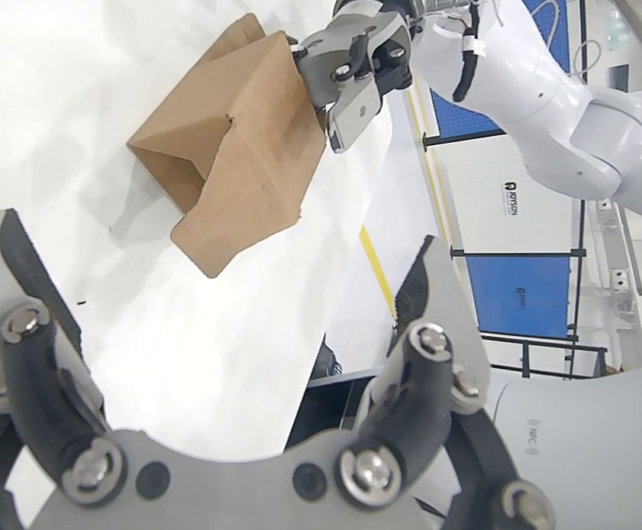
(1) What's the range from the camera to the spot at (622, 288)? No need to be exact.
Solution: Approximately 471 cm.
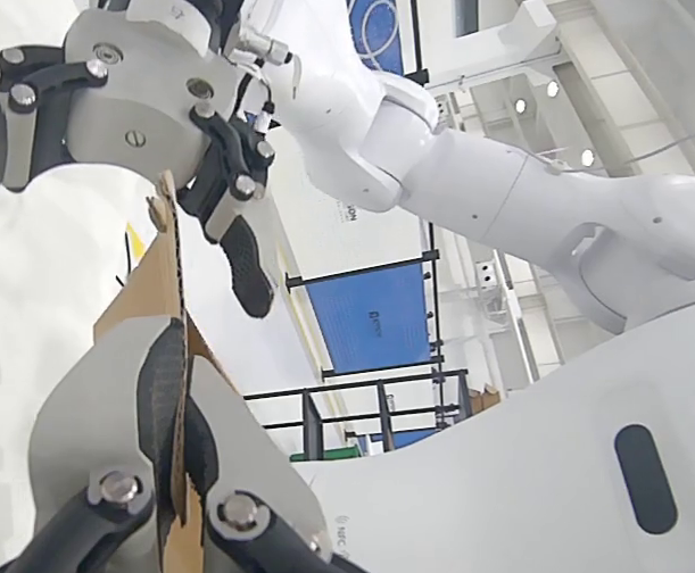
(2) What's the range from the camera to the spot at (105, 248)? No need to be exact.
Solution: Approximately 54 cm.
